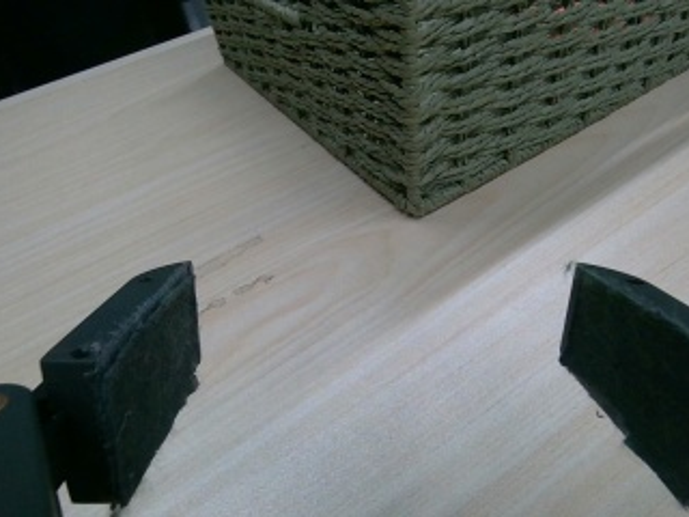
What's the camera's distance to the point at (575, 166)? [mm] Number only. 237
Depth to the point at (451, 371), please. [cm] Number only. 17.0
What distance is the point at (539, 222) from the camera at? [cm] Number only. 21.4
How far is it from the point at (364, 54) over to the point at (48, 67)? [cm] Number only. 128.3
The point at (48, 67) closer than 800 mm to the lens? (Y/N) N
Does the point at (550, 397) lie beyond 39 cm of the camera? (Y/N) N
